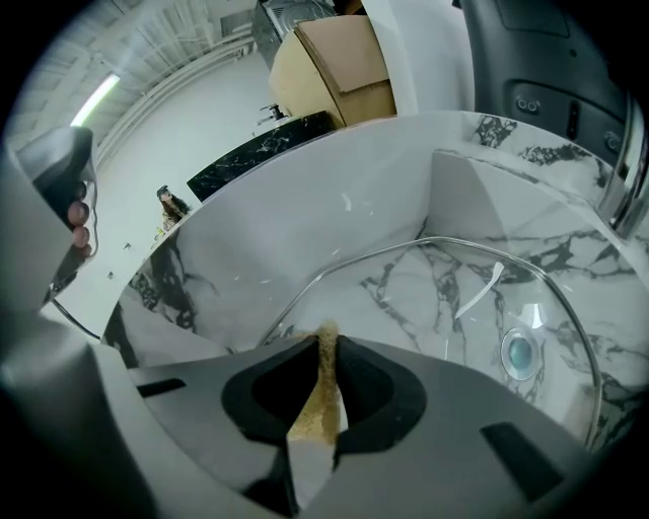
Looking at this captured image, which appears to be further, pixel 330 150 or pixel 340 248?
pixel 340 248

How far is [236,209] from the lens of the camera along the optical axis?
0.085m

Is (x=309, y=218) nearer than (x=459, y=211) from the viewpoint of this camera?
Yes

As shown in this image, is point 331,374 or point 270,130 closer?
point 331,374

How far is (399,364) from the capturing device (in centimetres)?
6.3

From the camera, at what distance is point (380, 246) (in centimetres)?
17.9

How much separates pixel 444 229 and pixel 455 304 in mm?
97

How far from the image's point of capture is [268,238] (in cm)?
10.7

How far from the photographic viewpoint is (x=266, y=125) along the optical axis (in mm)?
368

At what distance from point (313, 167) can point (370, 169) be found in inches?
1.93

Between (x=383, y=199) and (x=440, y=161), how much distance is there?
8.2 centimetres

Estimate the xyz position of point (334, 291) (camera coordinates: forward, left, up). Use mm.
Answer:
(186, -10, -38)

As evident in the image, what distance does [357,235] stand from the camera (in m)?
0.148

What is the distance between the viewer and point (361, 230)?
0.146 meters

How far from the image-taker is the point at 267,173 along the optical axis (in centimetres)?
8.1

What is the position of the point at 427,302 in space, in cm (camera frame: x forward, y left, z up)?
(15.5, -11.6, -4.8)

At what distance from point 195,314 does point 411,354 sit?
17.1 centimetres

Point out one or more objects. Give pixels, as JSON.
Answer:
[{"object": "glass lid", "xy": [435, 303]}]
